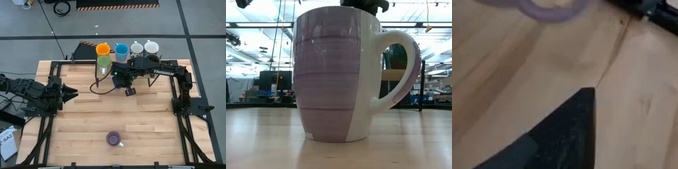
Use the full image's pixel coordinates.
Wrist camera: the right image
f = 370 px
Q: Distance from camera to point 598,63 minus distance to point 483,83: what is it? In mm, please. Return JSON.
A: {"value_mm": 108}
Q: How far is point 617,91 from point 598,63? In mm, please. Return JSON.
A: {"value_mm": 60}
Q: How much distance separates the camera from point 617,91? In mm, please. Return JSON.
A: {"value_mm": 596}
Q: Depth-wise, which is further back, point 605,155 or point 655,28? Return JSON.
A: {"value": "point 655,28"}
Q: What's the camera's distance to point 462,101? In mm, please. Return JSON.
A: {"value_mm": 488}
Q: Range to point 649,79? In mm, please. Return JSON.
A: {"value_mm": 644}
